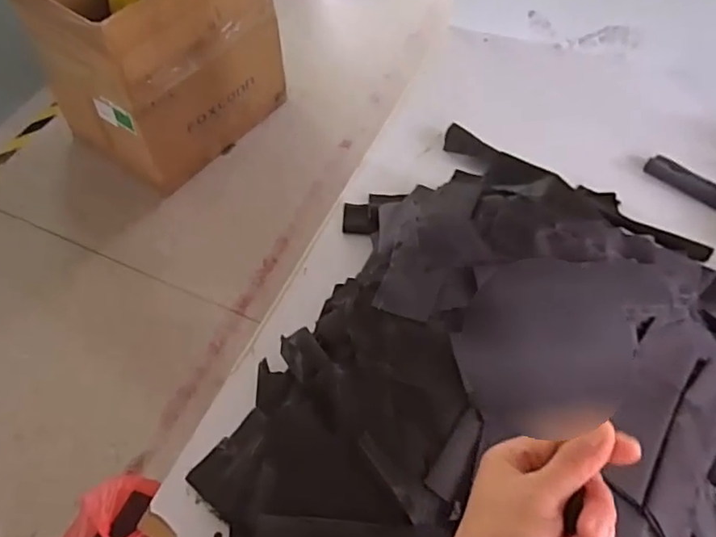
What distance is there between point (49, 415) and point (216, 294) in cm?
54.3

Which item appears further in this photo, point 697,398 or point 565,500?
point 697,398

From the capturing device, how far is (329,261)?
688 mm

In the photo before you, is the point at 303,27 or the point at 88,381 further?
the point at 303,27

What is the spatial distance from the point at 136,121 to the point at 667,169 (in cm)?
129.8

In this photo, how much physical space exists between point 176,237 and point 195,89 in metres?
0.475

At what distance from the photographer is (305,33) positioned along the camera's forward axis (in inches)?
92.79

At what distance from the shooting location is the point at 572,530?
343 millimetres

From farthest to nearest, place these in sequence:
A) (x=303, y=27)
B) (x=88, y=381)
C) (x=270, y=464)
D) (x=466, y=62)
(x=303, y=27) → (x=88, y=381) → (x=466, y=62) → (x=270, y=464)

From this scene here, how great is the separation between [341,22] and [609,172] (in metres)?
2.223

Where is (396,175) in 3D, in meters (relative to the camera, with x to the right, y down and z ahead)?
(0.050, -0.124, 0.762)

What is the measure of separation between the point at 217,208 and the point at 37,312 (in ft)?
2.076

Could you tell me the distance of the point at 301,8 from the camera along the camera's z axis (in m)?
2.328

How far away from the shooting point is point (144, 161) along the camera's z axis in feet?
5.357

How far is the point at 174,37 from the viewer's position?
4.845ft

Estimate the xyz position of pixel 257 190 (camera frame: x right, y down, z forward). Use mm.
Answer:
(-326, -254, 1821)

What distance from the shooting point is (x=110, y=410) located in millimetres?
1446

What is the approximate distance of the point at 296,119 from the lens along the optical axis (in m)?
1.923

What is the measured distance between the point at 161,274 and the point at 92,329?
0.261m

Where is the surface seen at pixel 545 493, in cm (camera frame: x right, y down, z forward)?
(10.4, 12.6, 34.6)

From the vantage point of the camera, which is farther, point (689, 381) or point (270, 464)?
point (689, 381)

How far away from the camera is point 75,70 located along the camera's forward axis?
1.583 meters

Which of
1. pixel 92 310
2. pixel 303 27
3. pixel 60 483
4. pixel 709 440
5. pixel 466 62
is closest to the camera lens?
pixel 709 440
